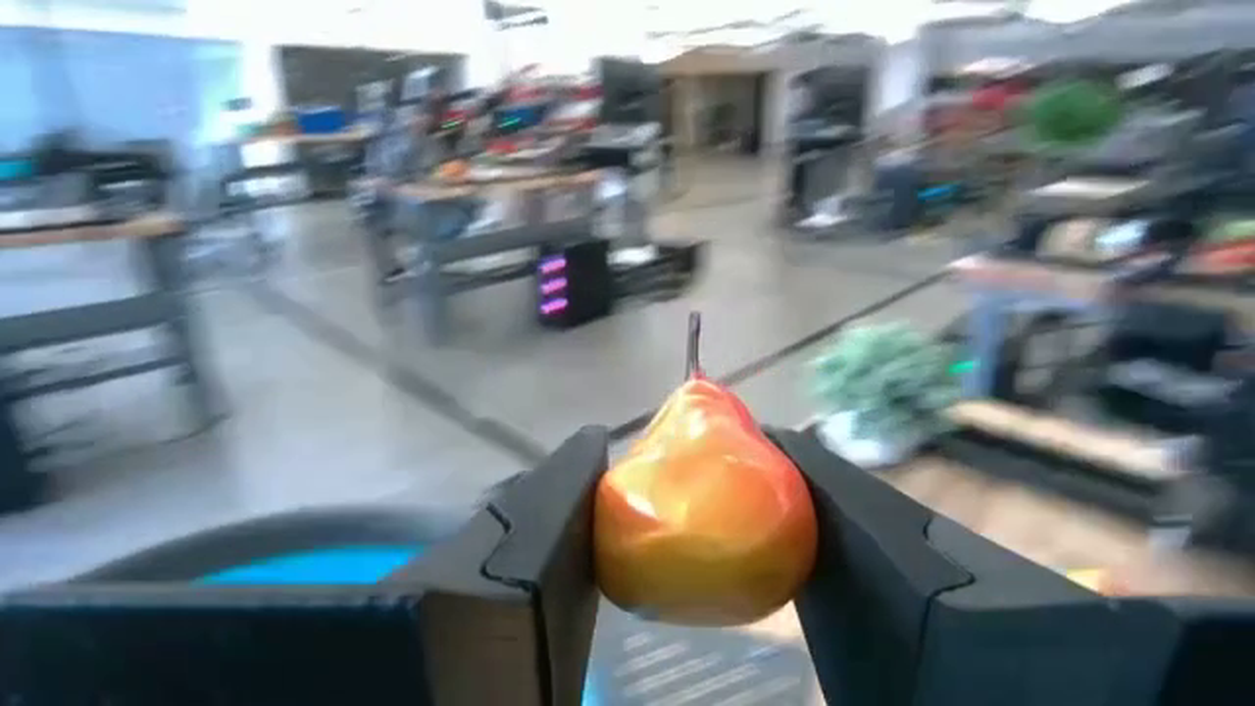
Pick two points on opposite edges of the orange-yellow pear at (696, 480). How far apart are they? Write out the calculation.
True size ≈ 2.9 cm
Opposite edges: (632, 445), (816, 546)
Size in the image = √((816 − 632)² + (546 − 445)²) = 210 px
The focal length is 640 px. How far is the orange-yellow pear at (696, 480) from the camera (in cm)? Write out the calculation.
Distance from the camera = focal length × true size ÷ size in the image = 640 × 2.9 ÷ 210 = 8.8 cm
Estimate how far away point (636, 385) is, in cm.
313.4
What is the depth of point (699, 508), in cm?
8.1
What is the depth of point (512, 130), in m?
4.510
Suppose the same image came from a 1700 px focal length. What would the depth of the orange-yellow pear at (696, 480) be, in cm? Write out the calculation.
Distance from the camera = focal length × true size ÷ size in the image = 1700 × 2.9 ÷ 210 = 23.5 cm
